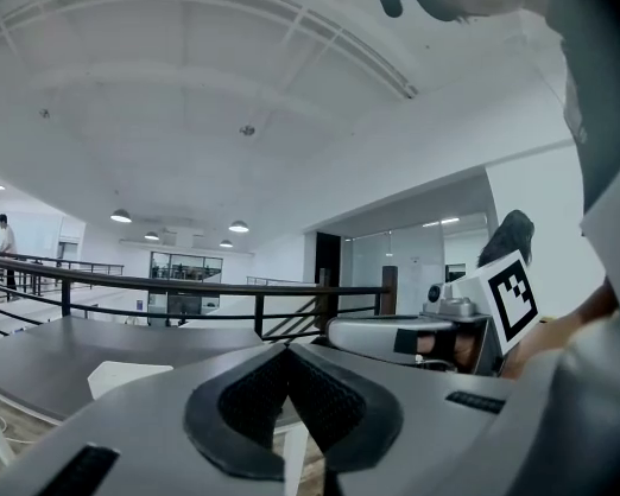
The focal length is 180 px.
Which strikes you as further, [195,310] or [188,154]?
[195,310]

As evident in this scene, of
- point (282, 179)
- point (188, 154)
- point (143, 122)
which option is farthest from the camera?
point (282, 179)

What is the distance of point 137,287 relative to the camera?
31.19 inches

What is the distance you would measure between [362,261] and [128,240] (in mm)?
7568

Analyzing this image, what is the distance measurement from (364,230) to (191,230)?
536.0cm

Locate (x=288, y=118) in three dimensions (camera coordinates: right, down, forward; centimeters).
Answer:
(-30.4, -209.1, 254.0)

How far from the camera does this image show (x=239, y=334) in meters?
0.964

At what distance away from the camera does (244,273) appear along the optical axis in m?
5.984

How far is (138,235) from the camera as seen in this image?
14.827 feet

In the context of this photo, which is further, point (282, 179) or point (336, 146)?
point (282, 179)

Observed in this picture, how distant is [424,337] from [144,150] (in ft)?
15.732

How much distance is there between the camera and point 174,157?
3.052m

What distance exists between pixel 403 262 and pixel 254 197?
4324 millimetres

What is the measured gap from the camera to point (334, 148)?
3.160 m

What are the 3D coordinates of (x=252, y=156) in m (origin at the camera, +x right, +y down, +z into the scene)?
(-1.166, -1.953, 3.441)

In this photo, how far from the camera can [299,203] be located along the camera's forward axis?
13.287ft

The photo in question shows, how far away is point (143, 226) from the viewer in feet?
15.152

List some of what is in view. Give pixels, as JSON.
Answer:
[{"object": "container", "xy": [127, 379]}]
